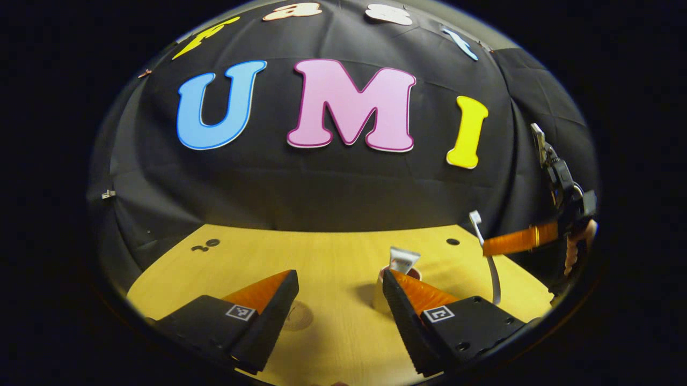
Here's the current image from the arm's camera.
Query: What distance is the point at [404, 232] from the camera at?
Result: 57.5 cm.
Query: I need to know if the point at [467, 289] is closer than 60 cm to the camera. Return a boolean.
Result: True
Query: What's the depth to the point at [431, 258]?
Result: 42.2 cm.
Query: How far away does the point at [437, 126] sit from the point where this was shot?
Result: 43.8 cm.
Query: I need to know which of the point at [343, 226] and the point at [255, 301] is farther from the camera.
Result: The point at [343, 226].
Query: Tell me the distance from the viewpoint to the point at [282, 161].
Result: 44.7 cm.
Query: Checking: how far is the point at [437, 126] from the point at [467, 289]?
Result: 53.9 cm.
